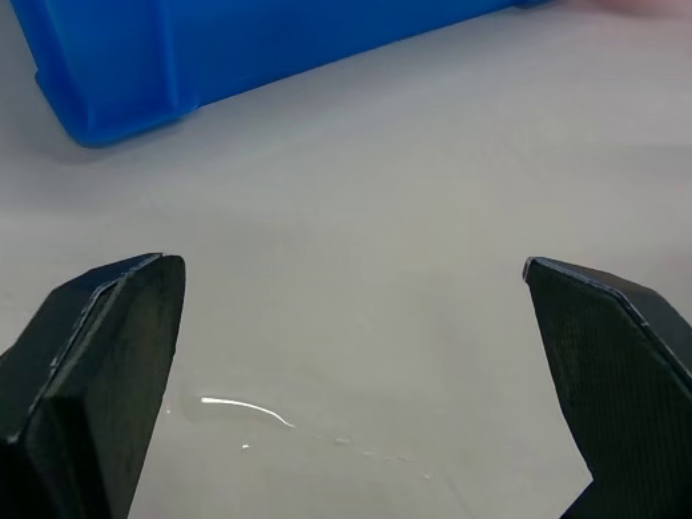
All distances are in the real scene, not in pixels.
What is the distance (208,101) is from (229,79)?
0.013 metres

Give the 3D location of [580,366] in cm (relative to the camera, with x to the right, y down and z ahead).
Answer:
(3.5, 1.6, 7.9)

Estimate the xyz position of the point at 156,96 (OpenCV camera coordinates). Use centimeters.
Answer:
(-7.2, -6.2, 19.6)

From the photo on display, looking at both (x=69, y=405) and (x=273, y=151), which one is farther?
(x=273, y=151)

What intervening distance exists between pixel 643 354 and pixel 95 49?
0.180 m

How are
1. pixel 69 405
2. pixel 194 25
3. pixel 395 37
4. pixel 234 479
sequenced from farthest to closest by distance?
1. pixel 395 37
2. pixel 194 25
3. pixel 234 479
4. pixel 69 405

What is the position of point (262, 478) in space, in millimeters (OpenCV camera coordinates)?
(-21, 54, 130)

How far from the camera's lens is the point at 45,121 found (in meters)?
0.192

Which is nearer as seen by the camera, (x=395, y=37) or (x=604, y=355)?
(x=604, y=355)

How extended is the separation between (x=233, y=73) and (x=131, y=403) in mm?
168

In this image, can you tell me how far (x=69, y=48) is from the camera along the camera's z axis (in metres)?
0.166

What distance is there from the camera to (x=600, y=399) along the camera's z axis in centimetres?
7.4

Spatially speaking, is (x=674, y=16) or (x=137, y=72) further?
(x=674, y=16)

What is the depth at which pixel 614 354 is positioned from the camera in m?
0.071

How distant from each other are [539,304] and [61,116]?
177mm

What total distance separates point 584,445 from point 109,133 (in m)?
0.180

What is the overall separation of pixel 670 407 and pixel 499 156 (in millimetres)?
174

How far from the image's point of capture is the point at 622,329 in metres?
0.069

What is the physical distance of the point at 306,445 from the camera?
0.453 ft

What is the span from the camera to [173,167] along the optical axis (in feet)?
0.615

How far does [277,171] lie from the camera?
7.64 inches

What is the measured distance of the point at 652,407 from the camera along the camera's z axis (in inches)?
2.51

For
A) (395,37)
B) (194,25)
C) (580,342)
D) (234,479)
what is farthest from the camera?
(395,37)
